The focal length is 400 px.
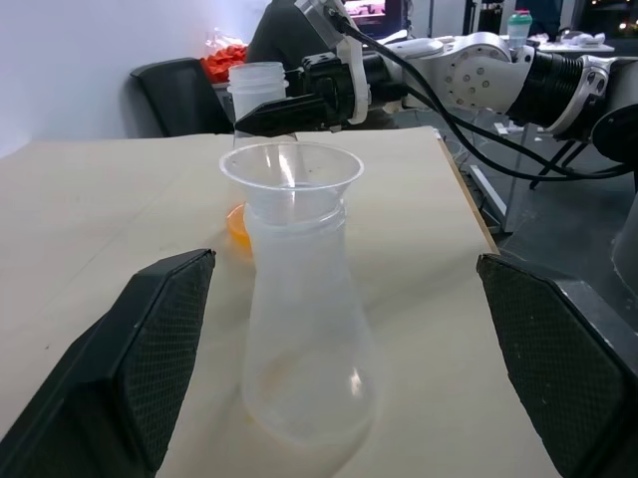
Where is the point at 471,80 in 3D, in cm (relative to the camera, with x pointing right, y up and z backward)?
(12.0, 12.7, -30.5)

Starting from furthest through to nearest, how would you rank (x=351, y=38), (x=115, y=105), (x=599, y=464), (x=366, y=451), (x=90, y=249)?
(x=115, y=105) → (x=90, y=249) → (x=351, y=38) → (x=366, y=451) → (x=599, y=464)

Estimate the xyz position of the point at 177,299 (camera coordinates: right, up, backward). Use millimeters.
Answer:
(-27, -11, -76)

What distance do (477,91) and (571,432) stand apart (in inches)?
11.82

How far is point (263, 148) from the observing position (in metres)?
0.183

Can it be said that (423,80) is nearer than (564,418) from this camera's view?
No

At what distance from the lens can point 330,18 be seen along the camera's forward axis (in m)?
0.267

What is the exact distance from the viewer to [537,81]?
30.1 centimetres

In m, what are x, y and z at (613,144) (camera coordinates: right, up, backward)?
(0.230, 0.075, -0.301)

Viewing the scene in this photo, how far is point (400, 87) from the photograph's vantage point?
0.315 meters

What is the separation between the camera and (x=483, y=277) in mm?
101

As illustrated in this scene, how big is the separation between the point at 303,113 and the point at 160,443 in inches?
10.14

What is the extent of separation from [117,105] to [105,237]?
1.977ft

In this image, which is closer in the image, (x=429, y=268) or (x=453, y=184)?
(x=429, y=268)

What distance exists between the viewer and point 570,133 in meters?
0.320

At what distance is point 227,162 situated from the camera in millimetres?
162

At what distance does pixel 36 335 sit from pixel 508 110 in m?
0.408

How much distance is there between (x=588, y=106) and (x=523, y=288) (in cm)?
30.2

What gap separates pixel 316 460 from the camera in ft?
0.646

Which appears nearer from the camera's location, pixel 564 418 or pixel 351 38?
pixel 564 418

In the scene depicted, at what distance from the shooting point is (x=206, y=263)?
0.317ft

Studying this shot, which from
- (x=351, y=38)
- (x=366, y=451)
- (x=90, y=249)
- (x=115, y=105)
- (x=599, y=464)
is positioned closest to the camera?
(x=599, y=464)
